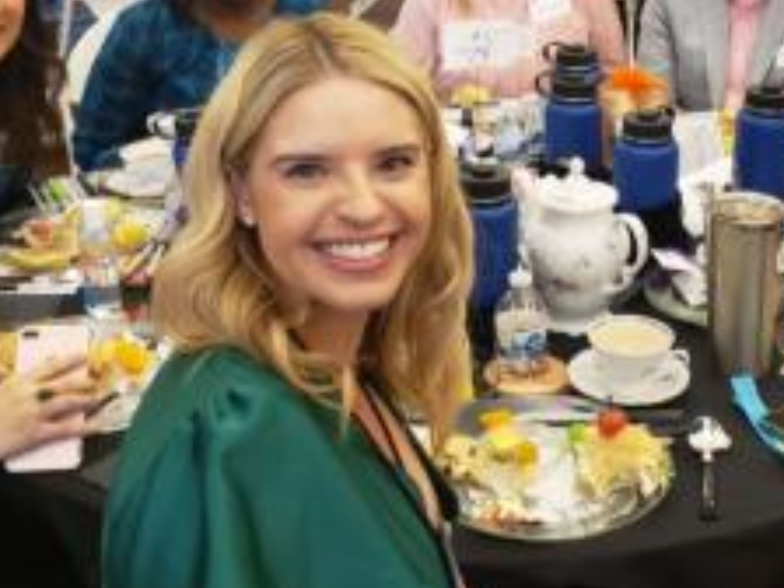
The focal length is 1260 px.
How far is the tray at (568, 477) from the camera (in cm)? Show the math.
Endpoints: (435, 463), (675, 464)
Actual span: about 24.8 cm
Apparent span = sqrt((675 - 435)^2 + (464 - 463)^2) = 240 px
Distance = focal length * actual span / apparent span = 1260 * 24.8 / 240 = 130.2 cm
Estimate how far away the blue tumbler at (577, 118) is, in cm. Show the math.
Endpoints: (589, 48), (589, 173)
Actual span: about 20.0 cm
Apparent span = 173 - 48 = 125 px
Distance = focal length * actual span / apparent span = 1260 * 20.0 / 125 = 201.6 cm
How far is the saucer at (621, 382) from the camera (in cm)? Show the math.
Endpoints: (568, 378), (691, 378)
Actual span: about 14.7 cm
Apparent span = 691 - 568 = 123 px
Distance = focal length * actual span / apparent span = 1260 * 14.7 / 123 = 150.6 cm
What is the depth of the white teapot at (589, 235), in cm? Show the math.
Endpoints: (575, 158), (574, 333)
Actual span: about 22.5 cm
Apparent span = sqrt((575 - 574)^2 + (333 - 158)^2) = 175 px
Distance = focal length * actual span / apparent span = 1260 * 22.5 / 175 = 162.0 cm
